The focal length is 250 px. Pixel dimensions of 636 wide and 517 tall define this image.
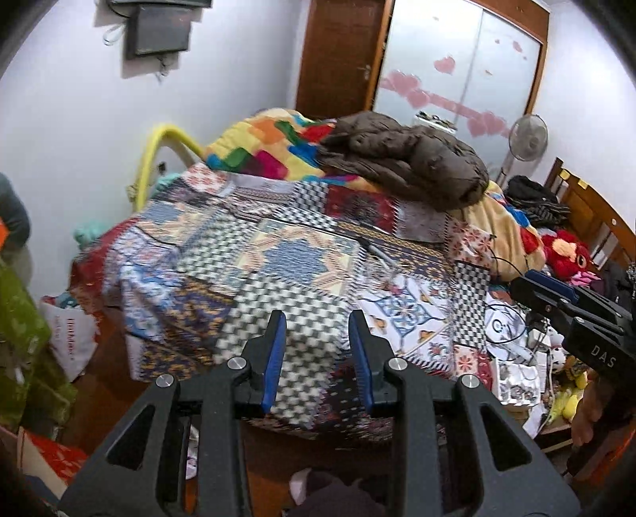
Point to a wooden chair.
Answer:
[588,207]

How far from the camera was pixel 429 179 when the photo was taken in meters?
0.56

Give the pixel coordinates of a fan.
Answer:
(529,137)

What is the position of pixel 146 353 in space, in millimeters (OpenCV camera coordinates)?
(-327, 185, 351)

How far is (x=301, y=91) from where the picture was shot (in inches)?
96.38

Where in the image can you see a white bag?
(72, 342)

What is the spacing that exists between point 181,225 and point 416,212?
0.61 m

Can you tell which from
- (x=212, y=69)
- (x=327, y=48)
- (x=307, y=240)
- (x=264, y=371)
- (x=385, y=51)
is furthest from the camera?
(x=327, y=48)

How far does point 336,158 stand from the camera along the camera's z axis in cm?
77.7

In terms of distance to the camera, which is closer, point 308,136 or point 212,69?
point 308,136

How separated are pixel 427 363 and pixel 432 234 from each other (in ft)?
1.28

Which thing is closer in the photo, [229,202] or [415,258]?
[415,258]

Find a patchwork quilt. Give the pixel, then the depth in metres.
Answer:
(278, 255), 0.496 metres

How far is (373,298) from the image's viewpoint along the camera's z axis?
0.44 meters

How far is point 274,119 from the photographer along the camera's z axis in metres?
0.87

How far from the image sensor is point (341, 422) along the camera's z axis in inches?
13.79

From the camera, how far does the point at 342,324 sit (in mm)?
396

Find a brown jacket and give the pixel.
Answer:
(410, 159)

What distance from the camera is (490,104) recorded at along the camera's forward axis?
149.0cm

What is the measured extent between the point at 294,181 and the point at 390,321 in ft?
1.68

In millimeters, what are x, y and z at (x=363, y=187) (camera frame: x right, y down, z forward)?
(128, -194, 659)

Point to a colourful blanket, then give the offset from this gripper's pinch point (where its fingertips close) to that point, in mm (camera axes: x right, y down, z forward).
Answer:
[270, 147], offset (-166, -415, 657)

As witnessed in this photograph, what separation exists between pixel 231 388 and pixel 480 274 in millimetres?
666
